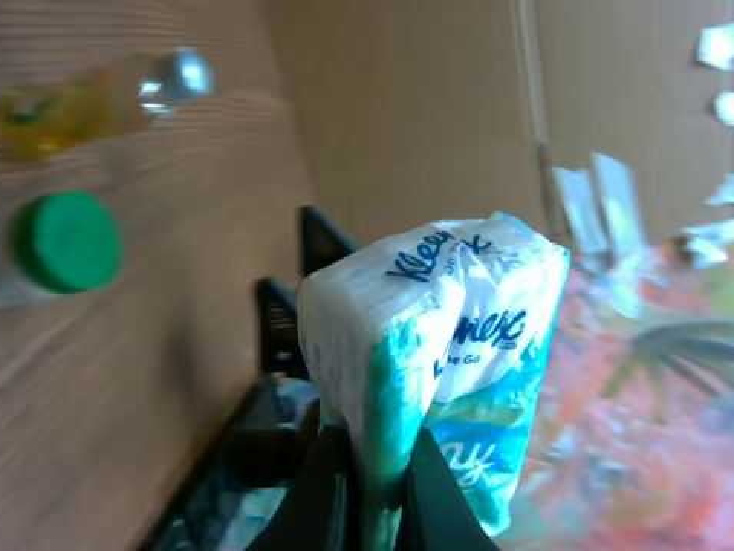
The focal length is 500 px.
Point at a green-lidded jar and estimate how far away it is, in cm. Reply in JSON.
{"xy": [37, 253], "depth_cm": 29.3}
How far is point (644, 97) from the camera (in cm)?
84.5
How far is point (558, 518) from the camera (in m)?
1.22
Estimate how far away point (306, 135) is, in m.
0.97
